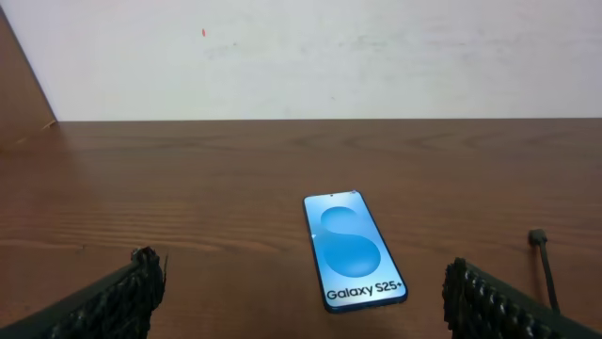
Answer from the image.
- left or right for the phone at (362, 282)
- Pretty sure it's right.
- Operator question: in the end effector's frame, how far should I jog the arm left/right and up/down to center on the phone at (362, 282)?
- Move the gripper 2.1 inches right and 5.5 inches down.
